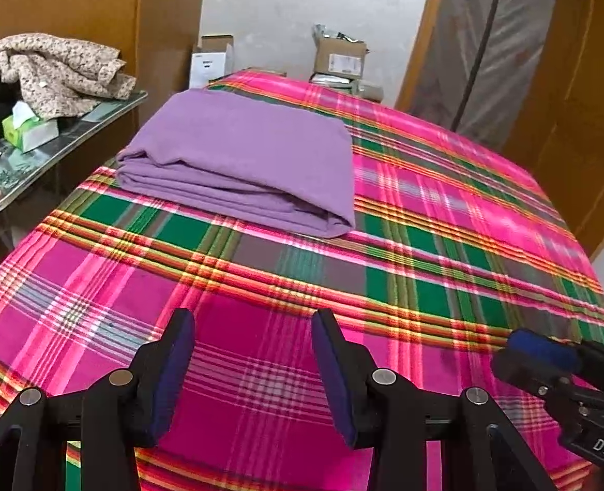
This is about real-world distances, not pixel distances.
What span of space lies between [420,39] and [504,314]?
1313mm

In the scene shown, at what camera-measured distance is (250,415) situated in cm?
16.0

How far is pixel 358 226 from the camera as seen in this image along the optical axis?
12.02 inches

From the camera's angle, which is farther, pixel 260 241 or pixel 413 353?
pixel 260 241

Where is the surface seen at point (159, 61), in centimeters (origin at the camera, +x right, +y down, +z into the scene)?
(-48.8, -66.0, 91.6)

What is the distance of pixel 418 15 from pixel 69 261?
148.0 cm

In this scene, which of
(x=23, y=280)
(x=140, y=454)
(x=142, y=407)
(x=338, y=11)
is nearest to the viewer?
(x=142, y=407)

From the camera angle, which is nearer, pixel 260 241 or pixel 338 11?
pixel 260 241

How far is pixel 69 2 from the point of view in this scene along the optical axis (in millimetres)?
575

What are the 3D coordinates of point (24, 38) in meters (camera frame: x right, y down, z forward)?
(-0.641, -0.500, 0.414)

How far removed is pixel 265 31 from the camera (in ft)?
3.802

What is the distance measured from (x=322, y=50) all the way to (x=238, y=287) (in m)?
1.205

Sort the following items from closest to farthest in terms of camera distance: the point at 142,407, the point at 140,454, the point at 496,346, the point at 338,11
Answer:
the point at 142,407 → the point at 140,454 → the point at 496,346 → the point at 338,11

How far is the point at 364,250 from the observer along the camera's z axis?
28.4 cm

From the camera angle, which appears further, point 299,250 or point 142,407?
point 299,250

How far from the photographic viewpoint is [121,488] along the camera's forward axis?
0.039 meters

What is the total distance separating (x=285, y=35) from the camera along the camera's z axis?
3.835 ft

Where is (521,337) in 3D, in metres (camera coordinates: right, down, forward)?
(0.152, 0.062, 0.174)

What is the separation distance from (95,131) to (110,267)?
56.3 cm

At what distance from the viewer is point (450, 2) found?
115.2 centimetres

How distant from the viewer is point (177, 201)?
0.875 feet

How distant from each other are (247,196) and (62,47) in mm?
690

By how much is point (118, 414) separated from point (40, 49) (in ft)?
2.797
